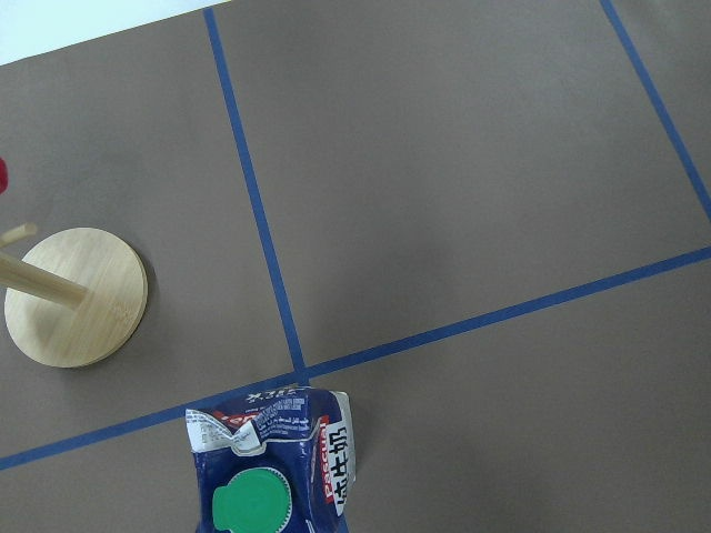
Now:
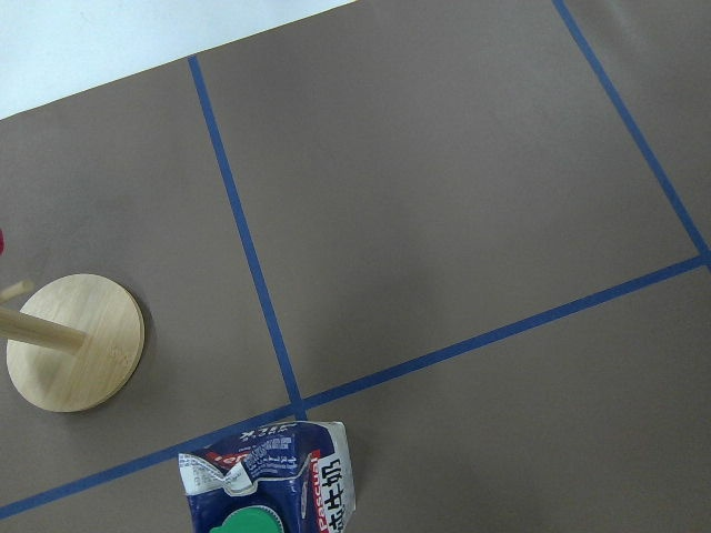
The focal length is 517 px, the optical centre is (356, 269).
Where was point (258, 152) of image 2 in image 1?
[272, 112]
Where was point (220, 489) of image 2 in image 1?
[228, 447]
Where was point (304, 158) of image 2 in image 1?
[320, 121]
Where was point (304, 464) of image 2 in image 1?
[315, 428]
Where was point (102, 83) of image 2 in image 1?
[113, 32]
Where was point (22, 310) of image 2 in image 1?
[23, 259]
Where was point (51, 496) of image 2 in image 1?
[46, 452]
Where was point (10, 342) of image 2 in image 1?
[9, 291]
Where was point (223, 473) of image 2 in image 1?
[232, 432]
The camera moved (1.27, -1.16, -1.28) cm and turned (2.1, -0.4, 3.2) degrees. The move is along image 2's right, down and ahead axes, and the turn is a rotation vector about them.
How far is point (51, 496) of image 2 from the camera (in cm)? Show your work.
In image 1: (46, 452)
Lens distortion: small
Without the rotation = (46, 452) rotated by (-2.1, 0.4, -3.2) degrees = (58, 490)
Parallax in x = 58 - 51 = 7 px, too small to triangulate
Estimated depth ≈ 45.0 cm
